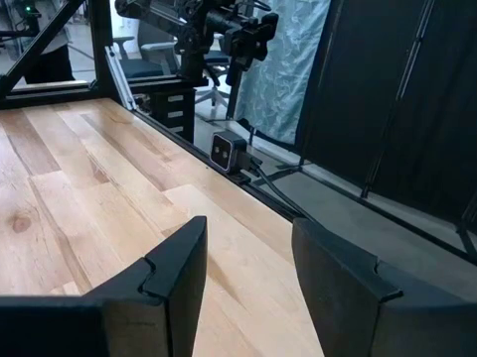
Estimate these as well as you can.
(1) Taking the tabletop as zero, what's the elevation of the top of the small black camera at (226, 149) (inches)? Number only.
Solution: 2
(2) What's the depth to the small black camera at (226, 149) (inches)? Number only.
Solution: 18
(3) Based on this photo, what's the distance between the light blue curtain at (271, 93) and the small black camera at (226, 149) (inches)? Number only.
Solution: 103
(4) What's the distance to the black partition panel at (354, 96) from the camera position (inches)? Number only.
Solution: 88
